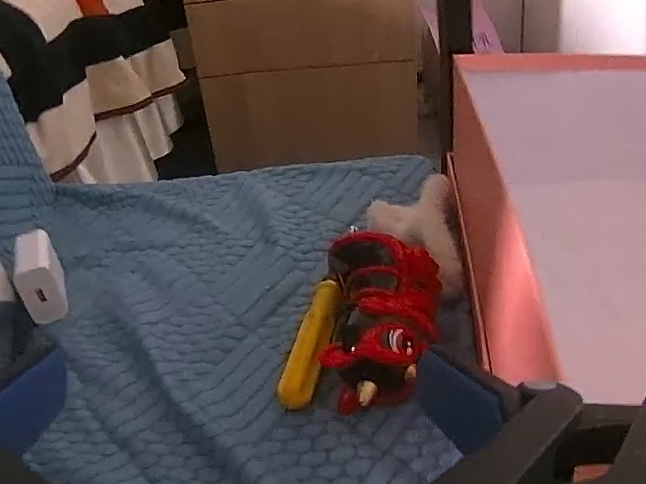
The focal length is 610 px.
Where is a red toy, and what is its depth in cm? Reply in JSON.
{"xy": [389, 282], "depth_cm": 33.5}
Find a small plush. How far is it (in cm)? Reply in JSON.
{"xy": [421, 223], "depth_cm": 39.6}
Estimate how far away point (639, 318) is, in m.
0.34
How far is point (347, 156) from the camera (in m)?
1.20
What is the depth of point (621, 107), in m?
0.43
